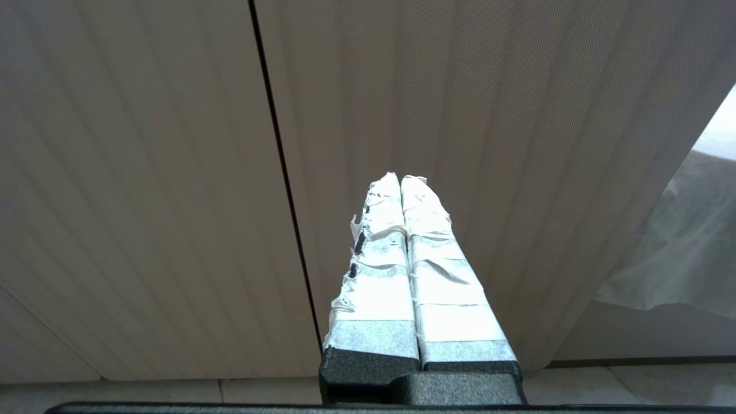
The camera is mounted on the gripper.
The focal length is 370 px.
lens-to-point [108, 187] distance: 15 in.
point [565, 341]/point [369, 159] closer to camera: Point [369, 159].
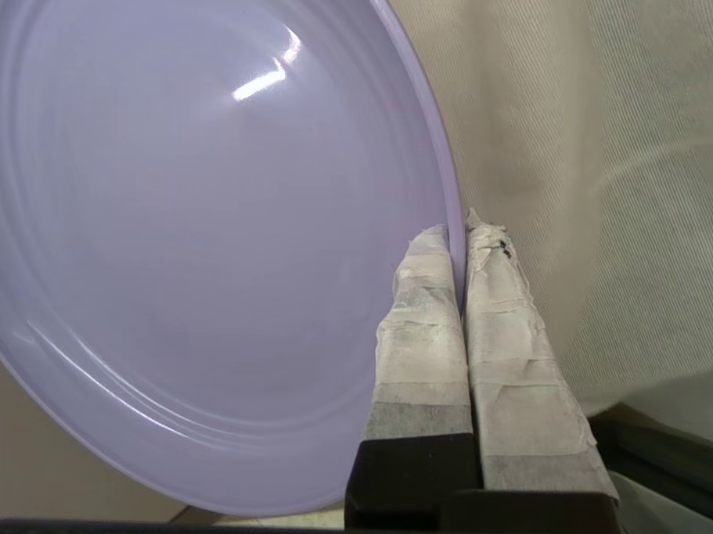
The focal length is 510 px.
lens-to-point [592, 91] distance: 5 in.
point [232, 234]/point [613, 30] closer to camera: Point [613, 30].
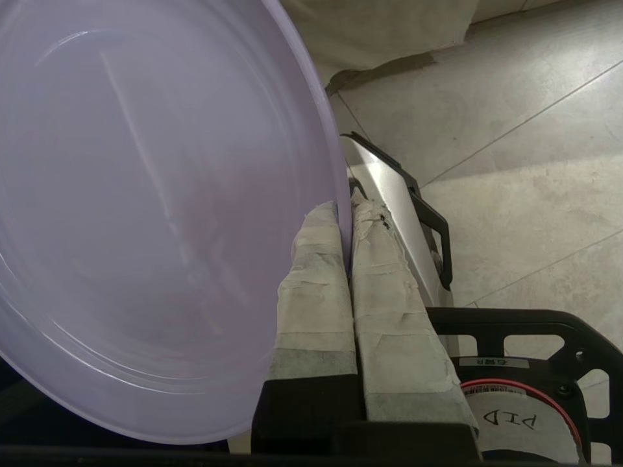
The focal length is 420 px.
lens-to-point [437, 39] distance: 31 in.
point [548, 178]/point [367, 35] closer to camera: Point [367, 35].
